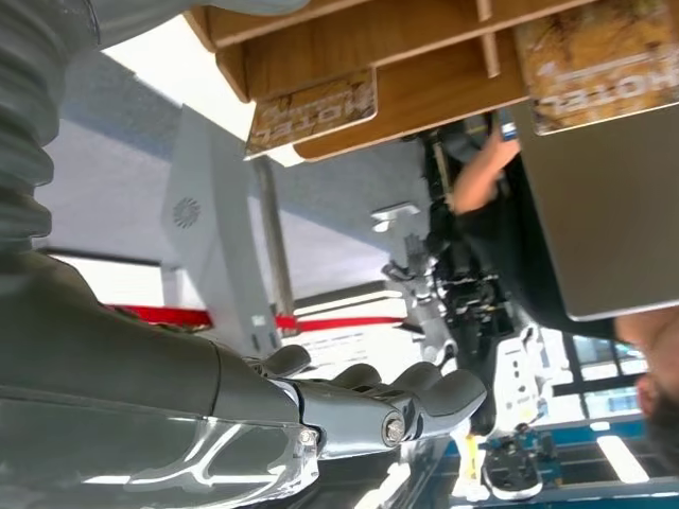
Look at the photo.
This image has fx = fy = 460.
Input: Could you estimate how far the spot at pixel (519, 319) is from the camera?
Output: 202 cm.
Input: In this photo, does the spot at pixel (520, 320) lie less than 84 cm from the point the shot was taken from?
Output: no
Input: Where along the depth axis is the spot at pixel (476, 364), counting from the camera?
Output: It's roughly 185 cm from the lens.
Input: How far away from the viewer does the spot at pixel (675, 60) sit?
Output: It's 16 cm away.
Input: If I drew a straight line from the spot at pixel (519, 319) to the spot at pixel (83, 258), how long would it be?
Output: Around 289 cm.
Input: Estimate, in the real 3D scene, the distance from the spot at pixel (675, 60) to the spot at pixel (524, 125).
Output: Around 13 cm.
